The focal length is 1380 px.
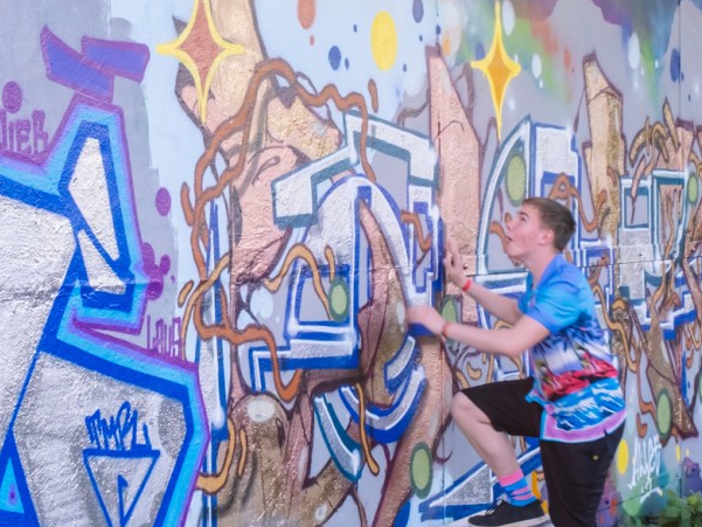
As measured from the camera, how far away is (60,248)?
399cm

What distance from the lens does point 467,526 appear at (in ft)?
18.9

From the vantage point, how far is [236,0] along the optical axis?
472 cm

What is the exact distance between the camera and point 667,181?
25.8 feet

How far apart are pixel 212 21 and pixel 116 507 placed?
163 cm

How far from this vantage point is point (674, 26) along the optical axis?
8006 millimetres

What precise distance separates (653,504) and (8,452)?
465 centimetres

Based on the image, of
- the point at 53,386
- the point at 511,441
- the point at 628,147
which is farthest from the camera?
the point at 628,147

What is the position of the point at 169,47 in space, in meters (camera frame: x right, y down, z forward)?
(-0.59, -0.70, 4.41)

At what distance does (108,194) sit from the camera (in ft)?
13.6

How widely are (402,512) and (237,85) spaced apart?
1991 millimetres

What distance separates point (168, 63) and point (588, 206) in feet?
10.5

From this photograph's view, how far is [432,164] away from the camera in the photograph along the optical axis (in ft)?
18.9

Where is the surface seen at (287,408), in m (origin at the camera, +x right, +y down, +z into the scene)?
(-0.23, 0.52, 4.98)

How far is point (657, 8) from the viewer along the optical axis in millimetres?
7812

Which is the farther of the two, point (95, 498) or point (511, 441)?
point (511, 441)

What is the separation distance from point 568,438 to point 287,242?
1349mm

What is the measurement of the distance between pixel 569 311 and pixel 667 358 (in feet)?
9.12

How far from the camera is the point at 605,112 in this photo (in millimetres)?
7258

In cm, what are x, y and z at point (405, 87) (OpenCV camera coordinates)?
(22, -72, 561)

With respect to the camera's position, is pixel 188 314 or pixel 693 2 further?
pixel 693 2

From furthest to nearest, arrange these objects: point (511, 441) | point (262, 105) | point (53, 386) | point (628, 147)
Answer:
1. point (628, 147)
2. point (511, 441)
3. point (262, 105)
4. point (53, 386)

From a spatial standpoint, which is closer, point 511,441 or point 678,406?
point 511,441
